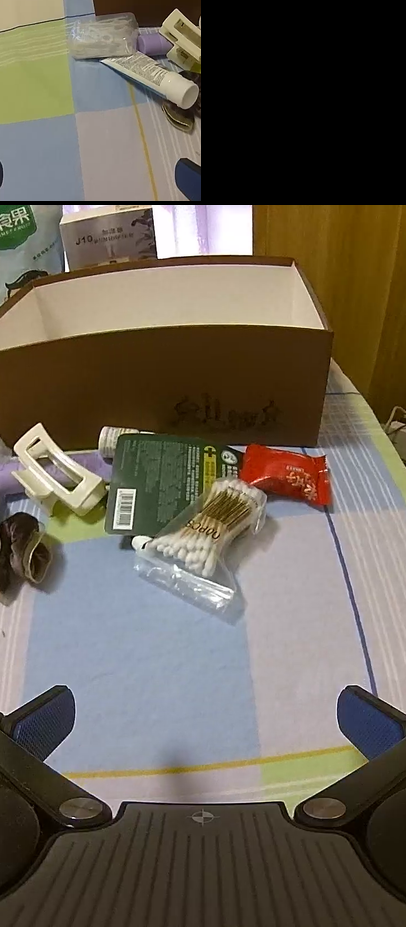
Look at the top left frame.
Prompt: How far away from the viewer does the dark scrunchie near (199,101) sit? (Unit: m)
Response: 0.260 meters

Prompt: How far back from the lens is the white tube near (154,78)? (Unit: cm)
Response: 26.6 centimeters

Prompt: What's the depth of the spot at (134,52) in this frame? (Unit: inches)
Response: 12.4 inches

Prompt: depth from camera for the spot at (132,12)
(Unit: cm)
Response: 34.0 centimeters

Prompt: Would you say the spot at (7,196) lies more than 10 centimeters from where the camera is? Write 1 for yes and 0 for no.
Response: 1

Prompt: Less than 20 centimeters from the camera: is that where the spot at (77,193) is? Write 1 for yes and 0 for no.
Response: 0

